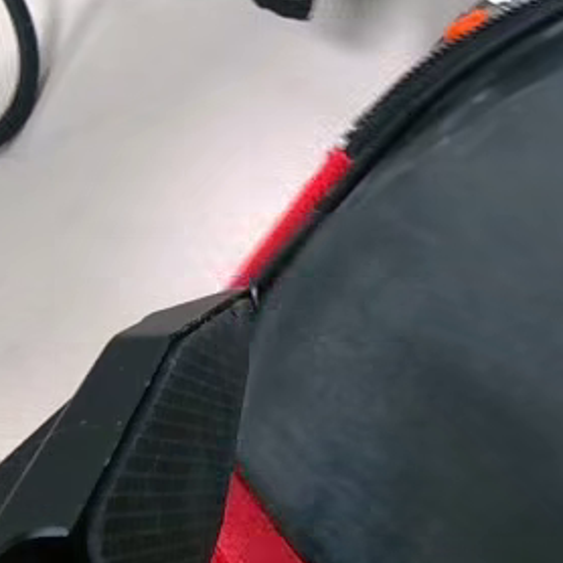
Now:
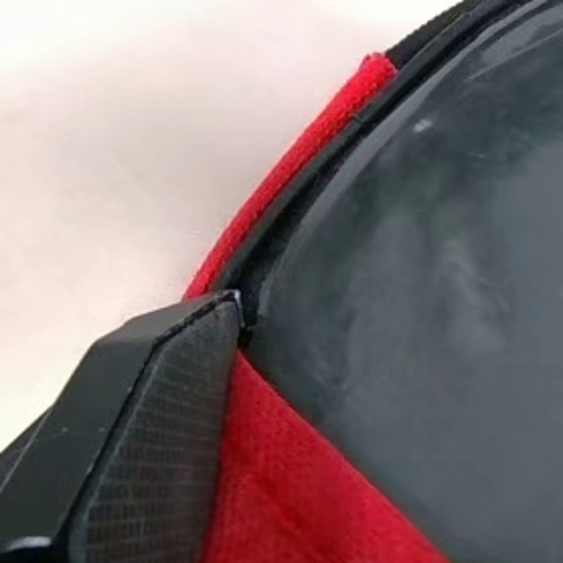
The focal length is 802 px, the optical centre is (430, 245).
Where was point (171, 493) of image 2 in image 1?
on the gripper
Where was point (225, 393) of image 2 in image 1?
on the gripper
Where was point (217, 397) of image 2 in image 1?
on the gripper
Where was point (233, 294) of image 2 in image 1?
on the gripper
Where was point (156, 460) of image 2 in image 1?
on the gripper
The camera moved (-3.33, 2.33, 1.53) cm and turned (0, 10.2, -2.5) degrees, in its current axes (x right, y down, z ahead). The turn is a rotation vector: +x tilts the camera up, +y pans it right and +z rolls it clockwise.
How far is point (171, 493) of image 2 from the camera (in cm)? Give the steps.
Same point in image 1: it moves with the camera, so can't triangulate
Depth by eye ≈ 7.5 cm
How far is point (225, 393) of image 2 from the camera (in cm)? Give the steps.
Same point in image 1: it moves with the camera, so can't triangulate
Depth by eye ≈ 9.2 cm
